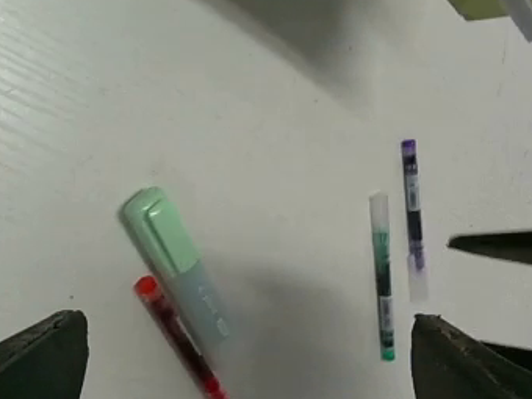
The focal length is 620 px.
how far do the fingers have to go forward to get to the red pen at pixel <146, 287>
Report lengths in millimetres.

110

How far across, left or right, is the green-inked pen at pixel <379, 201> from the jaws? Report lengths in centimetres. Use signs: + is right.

+9.0

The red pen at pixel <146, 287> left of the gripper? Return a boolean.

True

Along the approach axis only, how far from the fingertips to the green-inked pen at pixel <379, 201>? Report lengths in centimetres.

25.7

